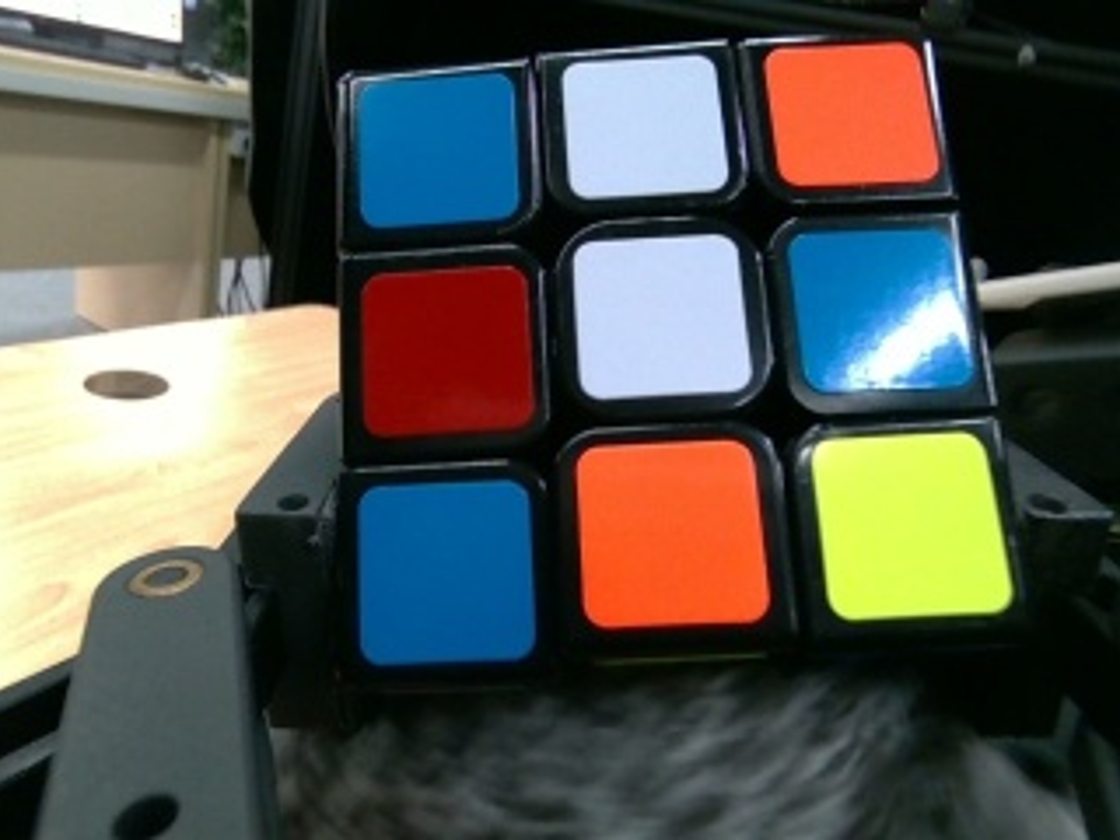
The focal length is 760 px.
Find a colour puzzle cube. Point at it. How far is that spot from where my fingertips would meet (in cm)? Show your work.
Where the fingertips would meet: at (617, 470), depth ≈ 11.4 cm
Colour puzzle cube: at (673, 460), depth ≈ 7.4 cm
Forward = object depth - fingertip depth = 7.4 - 11.4 = -4.0 cm
Right of the fingertips ≈ 0.2 cm
Down from the fingertips ≈ -0.4 cm
Distance = sqrt(forward^2 + right^2 + down^2) = sqrt((-4.0)^2 + 0.2^2 + (-0.4)^2) = 4.0 cm
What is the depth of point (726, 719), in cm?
7.4
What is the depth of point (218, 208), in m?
1.807
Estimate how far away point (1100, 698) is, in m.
0.067
